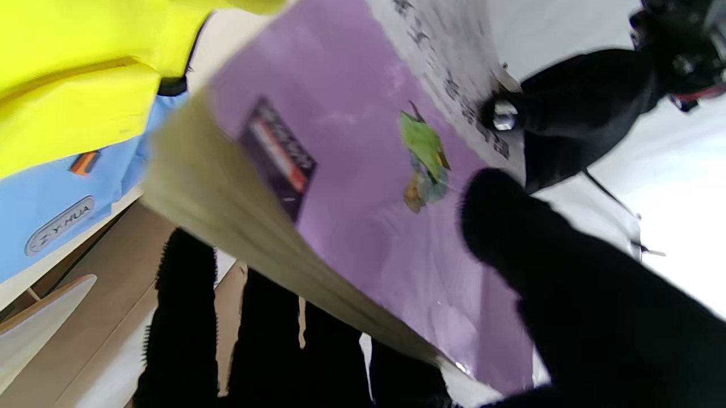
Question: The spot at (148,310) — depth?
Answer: It's about 453 millimetres away.

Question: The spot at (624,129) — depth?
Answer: It's about 199 millimetres away.

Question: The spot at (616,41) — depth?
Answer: It's about 775 millimetres away.

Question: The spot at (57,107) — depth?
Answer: It's about 155 millimetres away.

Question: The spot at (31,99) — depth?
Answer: It's about 140 millimetres away.

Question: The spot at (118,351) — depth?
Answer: It's about 430 millimetres away.

